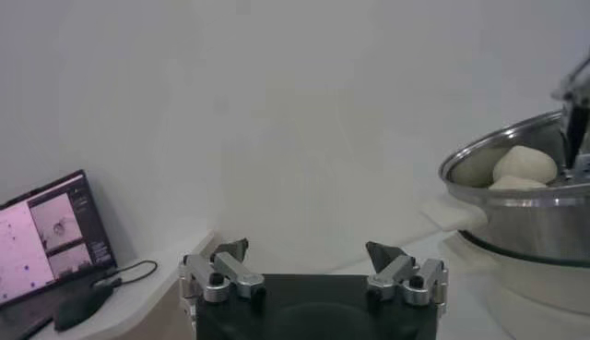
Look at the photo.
Query: distance from camera to pixel [181, 212]? Don't use digits.
Result: thirty inches
Query: Let me know the depth of pixel [79, 224]. Don't use digits.
Result: thirty inches
Query: Which of these two is further from the camera: pixel [36, 52], pixel [548, 283]?
Result: pixel [36, 52]
Query: Measure pixel [142, 108] to pixel [79, 224], straight line. Don't use digits.
Result: thirteen inches
